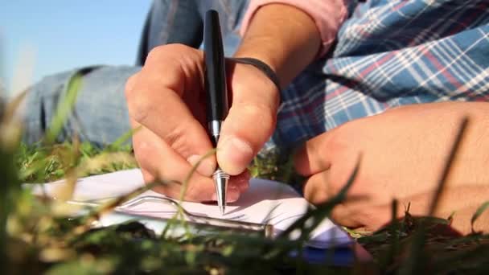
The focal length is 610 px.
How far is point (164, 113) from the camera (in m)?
0.379
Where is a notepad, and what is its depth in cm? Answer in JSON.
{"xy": [244, 210], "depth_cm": 36.4}
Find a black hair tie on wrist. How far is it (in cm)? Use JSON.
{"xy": [260, 67], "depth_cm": 46.0}
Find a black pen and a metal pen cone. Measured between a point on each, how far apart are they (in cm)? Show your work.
Black pen: pixel (215, 92), depth ≈ 40.4 cm
Metal pen cone: pixel (220, 188), depth ≈ 37.1 cm
Offset across the image ≈ 6.2 cm
Depth offset = 40.4 - 37.1 = 3.3 cm
Total distance = √(offset across the image² + depth offset²) = √(6.2² + 3.3²) = 7.0 cm
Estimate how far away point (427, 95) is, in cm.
52.9
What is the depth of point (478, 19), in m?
0.519
